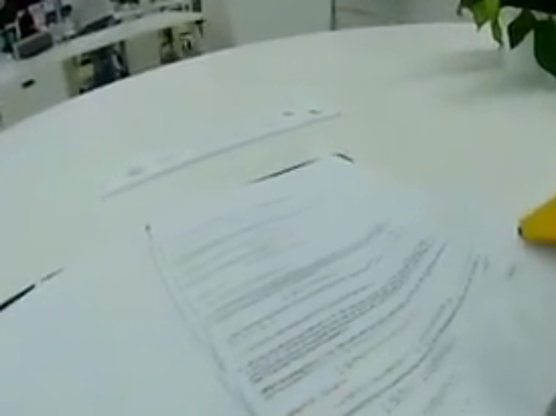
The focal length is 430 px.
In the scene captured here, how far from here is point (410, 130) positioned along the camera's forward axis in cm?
45.9

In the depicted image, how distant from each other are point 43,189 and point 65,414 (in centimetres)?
35.5

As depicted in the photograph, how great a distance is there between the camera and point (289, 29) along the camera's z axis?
9.229 feet

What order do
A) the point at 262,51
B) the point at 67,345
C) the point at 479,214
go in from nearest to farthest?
1. the point at 67,345
2. the point at 479,214
3. the point at 262,51

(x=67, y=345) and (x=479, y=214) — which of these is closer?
(x=67, y=345)

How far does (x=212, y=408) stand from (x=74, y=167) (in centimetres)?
43.2

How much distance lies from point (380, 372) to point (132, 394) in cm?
13.5

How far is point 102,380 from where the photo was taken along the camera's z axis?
0.730 feet

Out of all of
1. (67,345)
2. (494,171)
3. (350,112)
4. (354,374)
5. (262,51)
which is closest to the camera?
(354,374)

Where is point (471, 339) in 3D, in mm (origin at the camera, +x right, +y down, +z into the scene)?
(99, 68, 198)

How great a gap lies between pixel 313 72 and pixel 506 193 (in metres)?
0.472

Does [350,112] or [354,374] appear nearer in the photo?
[354,374]

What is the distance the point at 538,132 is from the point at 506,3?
0.332 metres

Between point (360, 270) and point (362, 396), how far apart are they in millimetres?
91

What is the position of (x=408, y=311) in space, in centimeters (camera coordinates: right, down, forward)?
(7.1, 5.7, 22.3)

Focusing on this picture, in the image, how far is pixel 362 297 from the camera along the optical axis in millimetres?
239

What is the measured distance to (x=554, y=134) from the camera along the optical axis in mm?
435

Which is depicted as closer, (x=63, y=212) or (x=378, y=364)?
(x=378, y=364)

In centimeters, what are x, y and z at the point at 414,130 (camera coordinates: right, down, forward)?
(14.9, -8.9, 45.8)

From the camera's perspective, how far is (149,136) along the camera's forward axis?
55.4cm

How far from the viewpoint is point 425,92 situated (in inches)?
22.87

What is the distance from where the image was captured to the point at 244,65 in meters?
0.834

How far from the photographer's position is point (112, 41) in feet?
6.860
